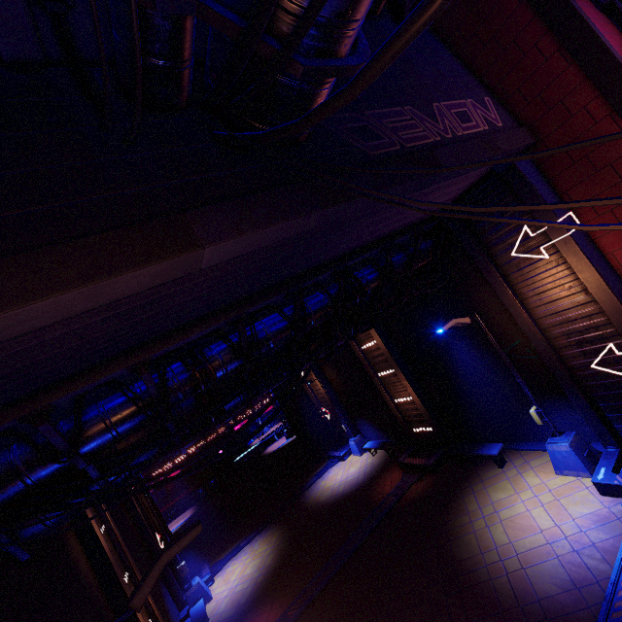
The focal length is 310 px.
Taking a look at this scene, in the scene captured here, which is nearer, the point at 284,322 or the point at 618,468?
the point at 284,322

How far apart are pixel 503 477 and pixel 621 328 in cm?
671

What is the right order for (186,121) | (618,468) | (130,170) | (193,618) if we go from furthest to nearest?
(193,618), (618,468), (186,121), (130,170)

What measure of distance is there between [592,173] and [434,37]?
584 cm

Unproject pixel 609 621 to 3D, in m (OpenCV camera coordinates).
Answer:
(5.90, 6.13, 6.14)

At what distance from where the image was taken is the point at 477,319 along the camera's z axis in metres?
10.6

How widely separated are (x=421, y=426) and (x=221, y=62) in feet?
54.6

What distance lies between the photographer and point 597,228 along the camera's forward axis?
1.74 m

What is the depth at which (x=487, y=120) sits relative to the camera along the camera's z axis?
25.8 feet

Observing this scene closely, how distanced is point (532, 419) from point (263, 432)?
146ft

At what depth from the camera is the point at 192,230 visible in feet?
11.3

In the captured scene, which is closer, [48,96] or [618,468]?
[48,96]

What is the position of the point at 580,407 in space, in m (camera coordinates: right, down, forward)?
(8.28, 2.97, 9.55)

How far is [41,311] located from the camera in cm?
278

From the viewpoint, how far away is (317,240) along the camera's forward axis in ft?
18.5

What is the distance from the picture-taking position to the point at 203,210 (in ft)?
11.8

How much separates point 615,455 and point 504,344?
4183 mm

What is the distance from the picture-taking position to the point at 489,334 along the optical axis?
34.5ft

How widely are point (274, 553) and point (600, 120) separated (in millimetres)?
20572

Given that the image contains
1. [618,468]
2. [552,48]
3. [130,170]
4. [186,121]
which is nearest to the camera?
[130,170]

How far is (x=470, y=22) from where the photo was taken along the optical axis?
853 cm

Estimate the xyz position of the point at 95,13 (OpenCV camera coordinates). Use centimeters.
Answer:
(-165, -228, 238)

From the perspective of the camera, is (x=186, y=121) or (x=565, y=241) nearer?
(x=186, y=121)
